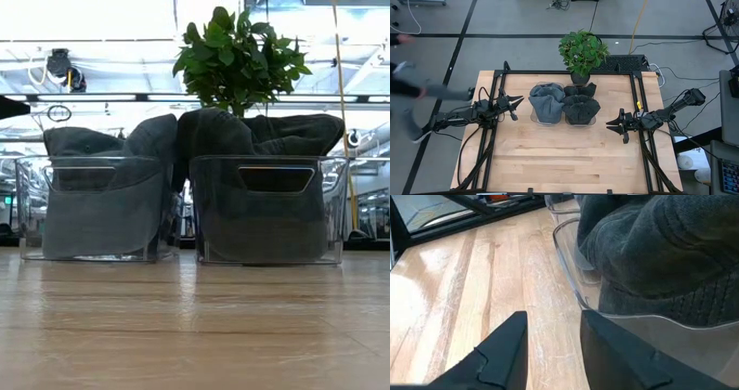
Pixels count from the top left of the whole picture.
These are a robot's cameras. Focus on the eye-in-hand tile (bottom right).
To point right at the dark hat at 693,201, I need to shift 72 millimeters right and 35 millimeters up.
